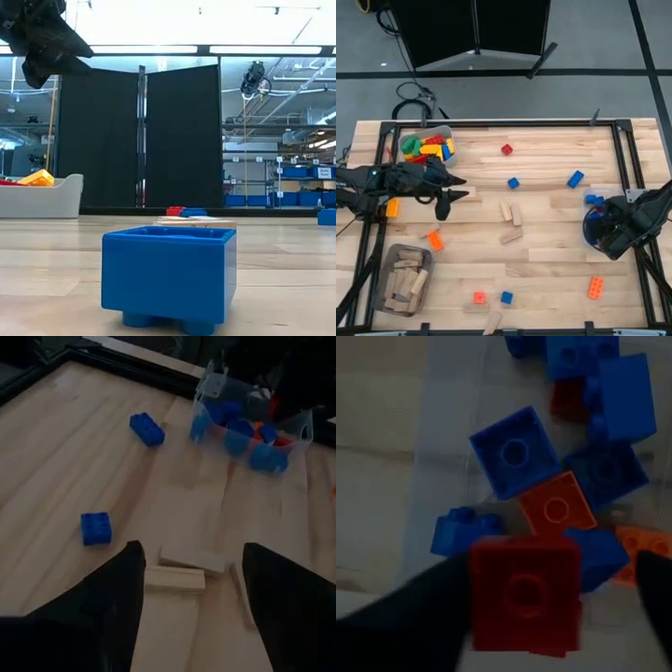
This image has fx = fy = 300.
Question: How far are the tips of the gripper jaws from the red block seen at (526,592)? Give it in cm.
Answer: Estimated at 3.0 centimetres.

